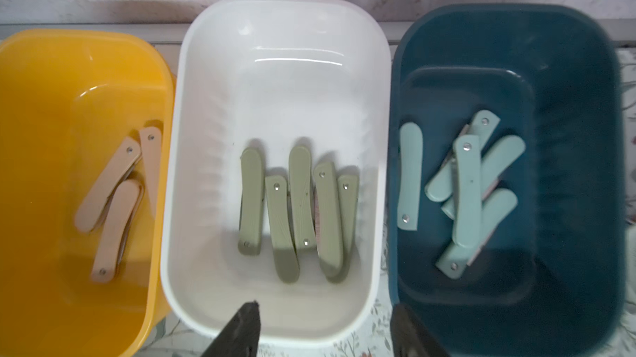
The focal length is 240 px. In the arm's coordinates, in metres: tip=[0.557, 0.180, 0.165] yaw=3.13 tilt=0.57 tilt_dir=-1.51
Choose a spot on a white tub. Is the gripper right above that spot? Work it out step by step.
White tub: pixel (283, 30)
Spot straight below the gripper: (331, 258)
Error right in the picture: about -0.045 m
Error up in the picture: about 0.190 m
Picture right, in the arm's axes = (cos(yaw), sin(yaw)) = (cos(3.13), sin(3.13)) = (-1.000, 0.012)
Picture up, in the arm's axes = (-sin(yaw), cos(yaw)) = (-0.012, -1.000)
Move = error right * picture right + error up * picture up = -0.045 * (-1.000, 0.012) + 0.190 * (-0.012, -1.000) = (0.043, -0.191) m
Target = tip + move = (0.557, 0.180) + (0.043, -0.191) = (0.600, -0.011) m
Length of the move = sqrt(0.043^2 + (-0.191)^2) = 0.196 m
Lined up (within 0.02 m)? 0.196 >= 0.02, so no
